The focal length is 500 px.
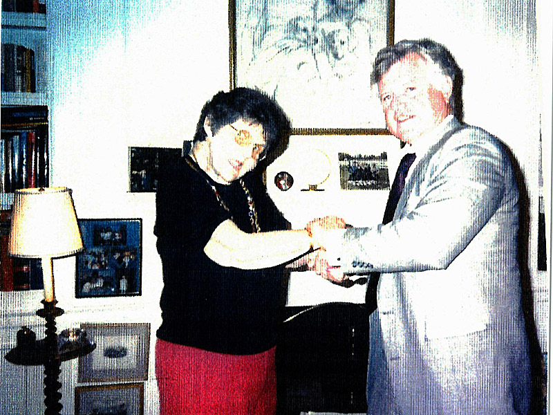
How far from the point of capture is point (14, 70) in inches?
50.6

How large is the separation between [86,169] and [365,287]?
0.83m

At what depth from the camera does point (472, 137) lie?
1.40 m

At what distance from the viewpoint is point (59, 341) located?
1.31 m

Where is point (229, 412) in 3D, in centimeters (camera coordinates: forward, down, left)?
(137, 57, 13)

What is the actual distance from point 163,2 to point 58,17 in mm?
271

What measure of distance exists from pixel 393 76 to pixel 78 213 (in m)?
0.94

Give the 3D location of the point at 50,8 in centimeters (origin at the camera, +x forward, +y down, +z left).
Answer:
(129, -51, 59)

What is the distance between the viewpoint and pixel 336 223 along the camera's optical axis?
139 cm

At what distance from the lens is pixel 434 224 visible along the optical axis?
1331 mm

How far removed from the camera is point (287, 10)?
137 centimetres

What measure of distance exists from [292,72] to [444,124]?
46 cm

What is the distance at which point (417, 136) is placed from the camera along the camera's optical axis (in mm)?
1409

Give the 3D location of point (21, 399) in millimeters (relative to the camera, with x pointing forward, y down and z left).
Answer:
(1322, 510, 679)

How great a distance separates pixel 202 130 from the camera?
135 centimetres

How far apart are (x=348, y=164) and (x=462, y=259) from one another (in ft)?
1.32

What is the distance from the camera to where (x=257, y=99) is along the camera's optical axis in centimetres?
137

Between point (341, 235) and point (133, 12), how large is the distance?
32.1 inches
